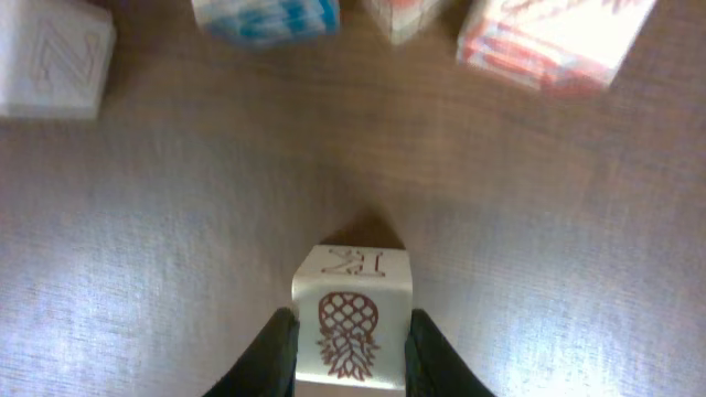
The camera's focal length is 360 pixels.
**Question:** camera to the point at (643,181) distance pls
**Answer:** 4.1 in.

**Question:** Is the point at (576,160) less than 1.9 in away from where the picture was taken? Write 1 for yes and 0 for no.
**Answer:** 0

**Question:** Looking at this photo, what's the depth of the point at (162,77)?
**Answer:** 4.4 in.

